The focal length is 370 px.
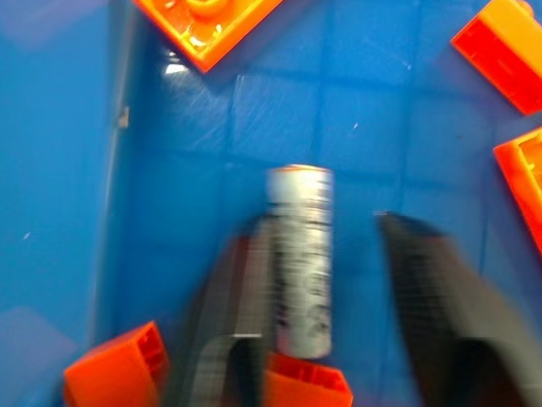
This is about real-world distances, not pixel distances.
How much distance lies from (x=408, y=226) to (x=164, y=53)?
0.269 feet

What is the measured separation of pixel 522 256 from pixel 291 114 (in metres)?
0.085

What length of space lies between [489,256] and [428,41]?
7.1 cm

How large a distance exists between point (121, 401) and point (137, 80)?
8.3cm

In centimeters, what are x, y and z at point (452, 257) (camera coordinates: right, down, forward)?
(3.5, 1.1, 7.2)

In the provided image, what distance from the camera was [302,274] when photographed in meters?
0.097

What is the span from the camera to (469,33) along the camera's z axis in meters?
0.110

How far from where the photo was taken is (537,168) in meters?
0.111

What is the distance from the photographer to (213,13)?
0.317ft

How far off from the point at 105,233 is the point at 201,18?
6.2 cm

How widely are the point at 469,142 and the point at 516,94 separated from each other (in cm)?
2.0

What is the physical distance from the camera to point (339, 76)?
0.115m

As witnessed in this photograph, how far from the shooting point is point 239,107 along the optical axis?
0.364 feet

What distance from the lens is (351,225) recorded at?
0.113 m

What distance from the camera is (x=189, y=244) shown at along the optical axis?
0.108 metres

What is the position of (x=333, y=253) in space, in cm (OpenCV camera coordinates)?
(1.9, 1.5, 11.2)

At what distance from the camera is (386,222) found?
8.6 centimetres

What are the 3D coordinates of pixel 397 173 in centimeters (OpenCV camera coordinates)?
(3.9, -0.9, 11.5)
